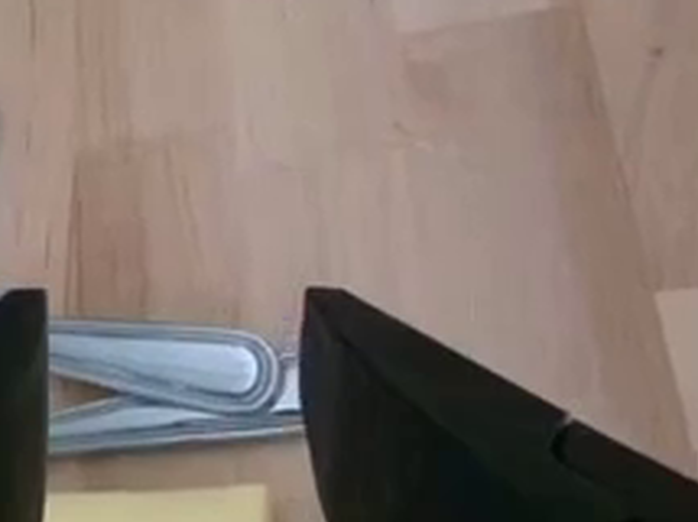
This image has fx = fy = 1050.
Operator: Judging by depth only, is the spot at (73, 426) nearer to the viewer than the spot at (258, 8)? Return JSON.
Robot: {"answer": true}
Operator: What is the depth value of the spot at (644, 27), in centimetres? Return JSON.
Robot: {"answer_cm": 28.8}
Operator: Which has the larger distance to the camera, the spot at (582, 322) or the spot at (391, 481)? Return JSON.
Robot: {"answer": "spot at (582, 322)"}
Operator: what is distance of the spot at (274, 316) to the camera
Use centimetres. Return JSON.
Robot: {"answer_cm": 27.1}
